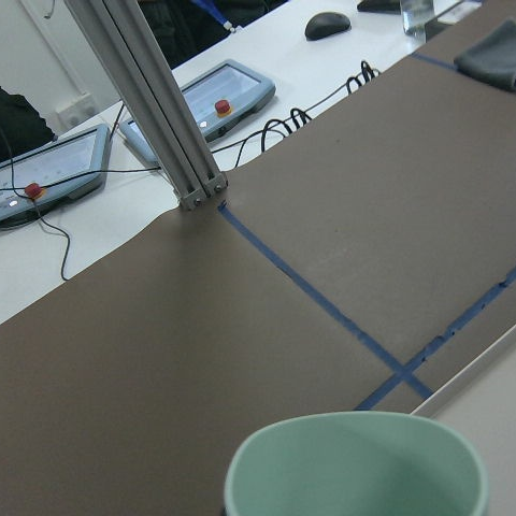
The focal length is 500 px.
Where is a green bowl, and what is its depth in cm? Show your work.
Position in the image: (435, 472)
Opposite edges: (231, 463), (482, 463)
Size in pixels = 482 - 231 = 251 px
Real size ≈ 8.4 cm
Distance from the camera = focal length · real size / size in pixels = 500 · 8.4 / 251 = 16.7 cm
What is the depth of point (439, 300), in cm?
47.3
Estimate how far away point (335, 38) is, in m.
1.147
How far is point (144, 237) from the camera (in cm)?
65.9
